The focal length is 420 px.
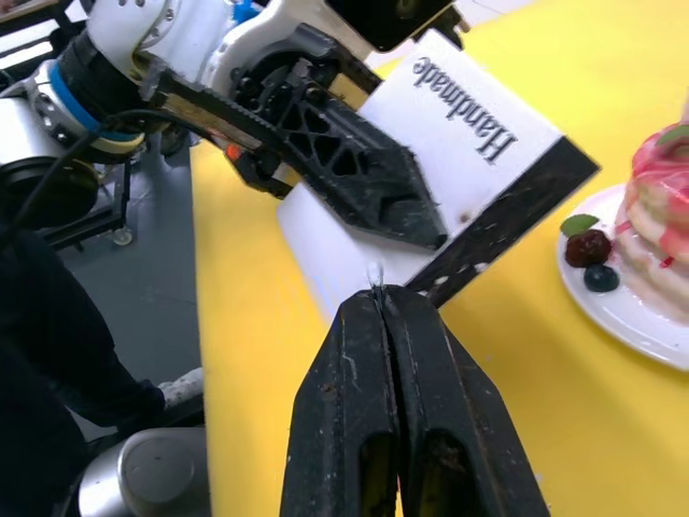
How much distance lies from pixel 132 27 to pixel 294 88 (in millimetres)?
103

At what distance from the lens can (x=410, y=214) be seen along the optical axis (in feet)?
0.35

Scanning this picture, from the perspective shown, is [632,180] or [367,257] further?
[632,180]

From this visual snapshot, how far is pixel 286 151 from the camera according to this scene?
0.14 meters

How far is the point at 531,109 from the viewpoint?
93 millimetres

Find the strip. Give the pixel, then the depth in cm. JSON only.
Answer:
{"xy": [506, 222], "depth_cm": 9.5}

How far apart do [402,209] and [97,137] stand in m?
0.22

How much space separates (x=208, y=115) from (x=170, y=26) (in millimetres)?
90

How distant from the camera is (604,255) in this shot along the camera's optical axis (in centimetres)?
19.3

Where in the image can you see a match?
[377,276]

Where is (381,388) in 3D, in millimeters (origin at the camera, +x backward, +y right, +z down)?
(-62, 5, 19)

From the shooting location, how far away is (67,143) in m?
0.25

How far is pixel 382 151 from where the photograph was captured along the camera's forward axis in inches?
4.50

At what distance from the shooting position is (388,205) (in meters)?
0.11

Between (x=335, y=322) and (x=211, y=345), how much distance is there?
0.579 ft

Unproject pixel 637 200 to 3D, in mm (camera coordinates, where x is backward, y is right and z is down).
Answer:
(-175, 122, -24)

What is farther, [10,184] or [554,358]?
[10,184]

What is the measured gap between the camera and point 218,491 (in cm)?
18.2

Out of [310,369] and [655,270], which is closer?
[310,369]
